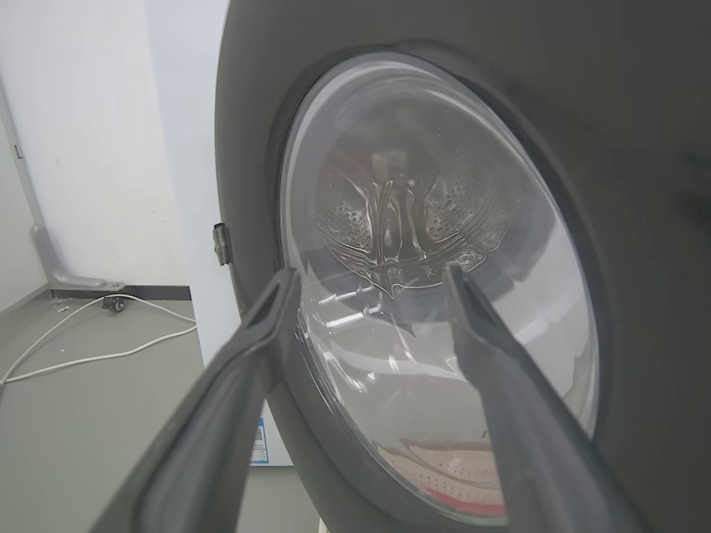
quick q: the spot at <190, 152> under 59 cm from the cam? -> yes
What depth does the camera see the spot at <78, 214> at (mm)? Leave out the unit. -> 1038
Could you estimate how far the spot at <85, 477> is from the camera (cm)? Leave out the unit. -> 64.2
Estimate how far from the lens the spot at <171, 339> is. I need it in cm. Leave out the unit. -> 98.1
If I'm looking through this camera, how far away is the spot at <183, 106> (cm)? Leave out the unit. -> 38.1
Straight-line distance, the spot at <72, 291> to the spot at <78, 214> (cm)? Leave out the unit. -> 24.3
